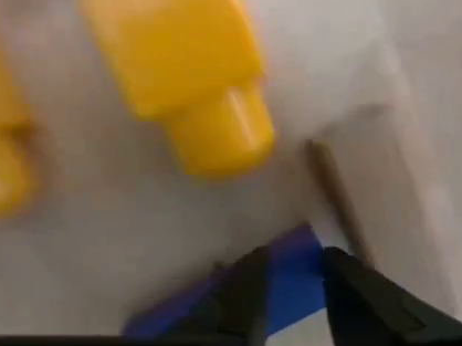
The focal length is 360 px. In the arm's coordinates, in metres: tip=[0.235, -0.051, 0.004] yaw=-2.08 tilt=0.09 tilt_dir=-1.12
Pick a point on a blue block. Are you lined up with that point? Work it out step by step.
Blue block: at (282, 287)
Spot straight below the gripper: (296, 259)
Error right in the image: about -0.005 m
Error up in the image: about -0.008 m
Image right, in the arm's axes = (cos(yaw), sin(yaw)) = (cos(-2.08), sin(-2.08)) = (-0.487, -0.873)
Image up, in the arm's axes = (-sin(yaw), cos(yaw)) = (0.873, -0.487)
Move = error right * image right + error up * image up = -0.005 * (-0.487, -0.873) + (-0.008) * (0.873, -0.487) = (-0.005, 0.008) m
New position = tip + move = (0.235, -0.051) + (-0.005, 0.008) = (0.230, -0.043) m
Distance to move = sqrt((-0.005)^2 + 0.008^2) = 0.009 m
Lined up (within 0.02 m)? 0.009 < 0.02, so yes
